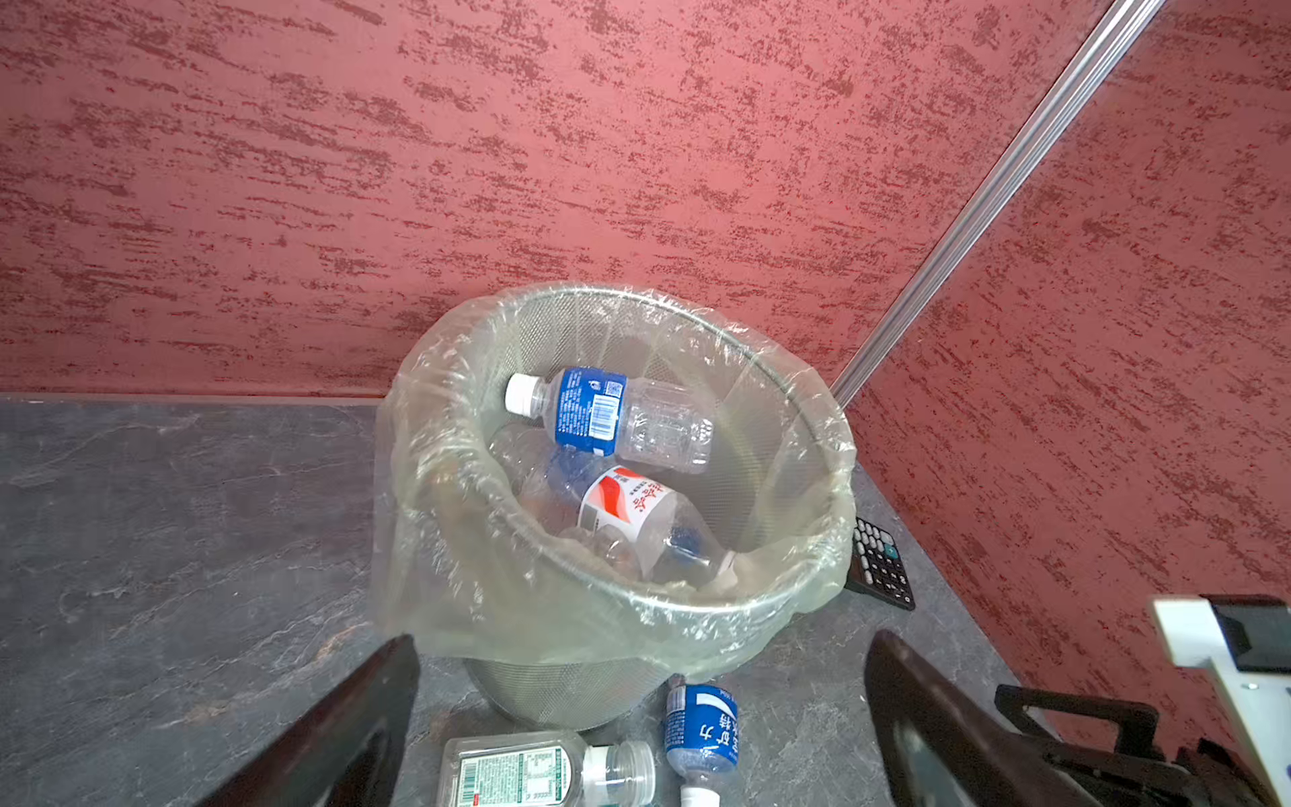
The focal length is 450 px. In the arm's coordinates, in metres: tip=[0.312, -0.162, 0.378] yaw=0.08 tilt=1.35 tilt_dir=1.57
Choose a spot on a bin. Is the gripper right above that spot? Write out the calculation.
Bin: pixel (558, 629)
Spot straight below the gripper: below the picture
Offset right in the picture: about 0.000 m
Offset up in the picture: about 0.056 m
Picture right, in the arm's axes = (cos(yaw), sin(yaw)) = (cos(0.08), sin(0.08)) = (0.997, 0.080)
Picture up, in the arm's axes = (-sin(yaw), cos(yaw)) = (-0.080, 0.997)
Move = offset right * picture right + offset up * picture up = 0.000 * (0.997, 0.080) + 0.056 * (-0.080, 0.997) = (-0.004, 0.056) m
New position = tip + move = (0.312, -0.162) + (-0.004, 0.056) = (0.308, -0.106) m
Length of the move = sqrt((-0.004)^2 + 0.056^2) = 0.056 m
Lined up (within 0.02 m)? 0.056 >= 0.02, so no
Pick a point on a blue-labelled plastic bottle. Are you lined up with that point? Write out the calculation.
Blue-labelled plastic bottle: pixel (608, 419)
Spot straight below the gripper: below the picture
Offset right in the picture: about 0.023 m
Offset up in the picture: about 0.218 m
Picture right, in the arm's axes = (cos(yaw), sin(yaw)) = (cos(0.08), sin(0.08)) = (0.997, 0.080)
Picture up, in the arm's axes = (-sin(yaw), cos(yaw)) = (-0.080, 0.997)
Move = offset right * picture right + offset up * picture up = 0.023 * (0.997, 0.080) + 0.218 * (-0.080, 0.997) = (0.005, 0.219) m
New position = tip + move = (0.312, -0.162) + (0.005, 0.219) = (0.317, 0.057) m
Length of the move = sqrt(0.005^2 + 0.219^2) = 0.219 m
Lined up (within 0.02 m)? 0.219 >= 0.02, so no
